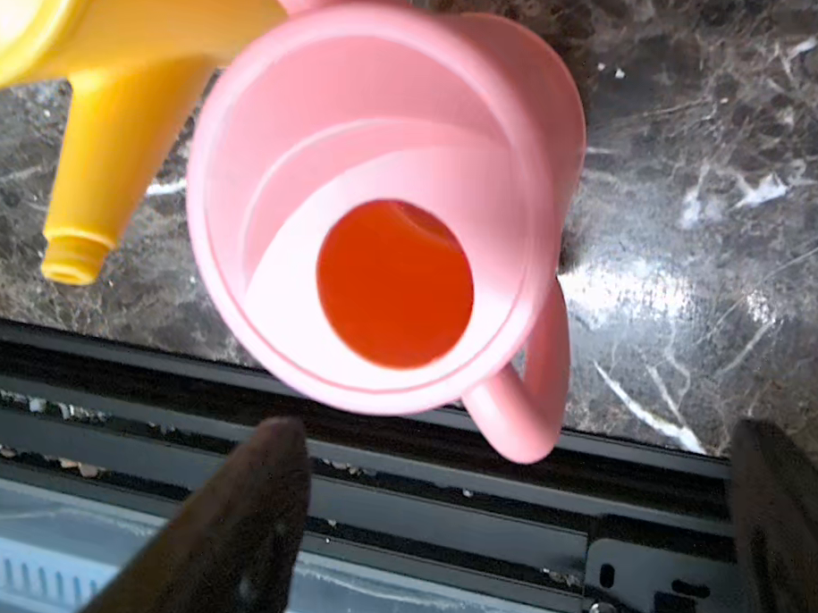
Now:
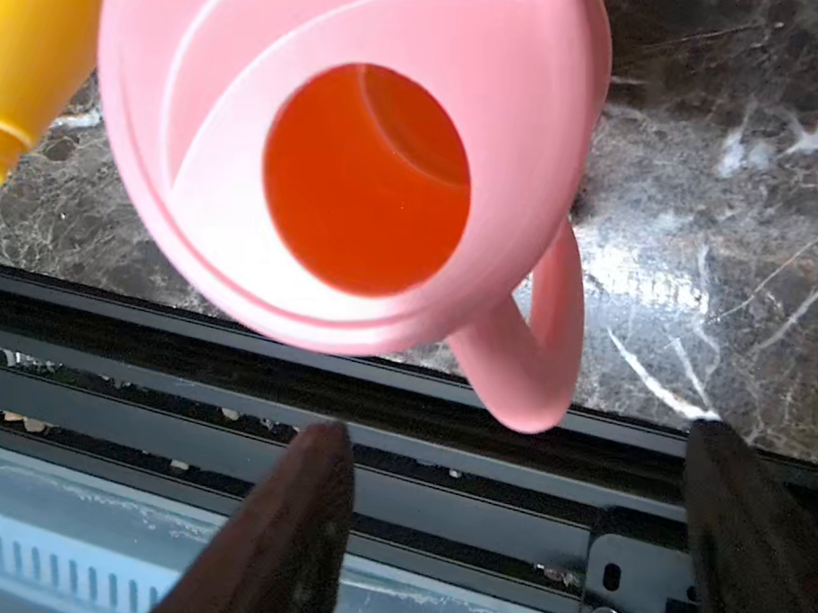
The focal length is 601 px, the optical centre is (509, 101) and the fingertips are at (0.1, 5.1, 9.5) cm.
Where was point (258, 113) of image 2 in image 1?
[312, 236]
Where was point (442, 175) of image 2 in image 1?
[450, 262]
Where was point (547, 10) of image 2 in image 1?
[523, 157]
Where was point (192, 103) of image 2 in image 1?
[262, 229]
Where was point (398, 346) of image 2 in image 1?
[423, 407]
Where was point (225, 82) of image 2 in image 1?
[288, 214]
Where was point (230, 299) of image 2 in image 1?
[297, 376]
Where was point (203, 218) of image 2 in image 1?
[269, 313]
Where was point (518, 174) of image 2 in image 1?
[507, 273]
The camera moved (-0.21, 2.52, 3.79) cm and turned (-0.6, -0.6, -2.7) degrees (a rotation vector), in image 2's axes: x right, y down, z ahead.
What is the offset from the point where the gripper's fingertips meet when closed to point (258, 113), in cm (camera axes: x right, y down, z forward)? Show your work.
In image 1: (312, 236)
Lens distortion: small, but non-square pixels can throw off triangulation
Depth by eye ≈ 10.6 cm
Right of the camera = (x - centre x) × depth / focal length = (258 - 509) × 10.6 / 601 = -4.4 cm
Down from the camera = (y - centre y) × depth / focal length = (113 - 101) × 10.6 / 601 = 0.2 cm
Offset = (right, down, depth) - fingertips = (-4.4, 0.2, 10.6) - (0.1, 5.1, 9.5) = (-4.5, -4.9, 1.1) cm
Between the fingers? no
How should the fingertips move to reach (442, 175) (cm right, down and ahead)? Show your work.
In image 1: (450, 262)
Lens distortion: small, but non-square pixels can throw off triangulation
Depth by eye ≈ 13.4 cm
Right of the camera ≈ -1.5 cm
Down from the camera ≈ 1.5 cm
Offset = (right, down, depth) - fingertips = (-1.5, 1.5, 13.4) - (0.1, 5.1, 9.5) = (-1.6, -3.6, 3.9) cm
Between the fingers? no
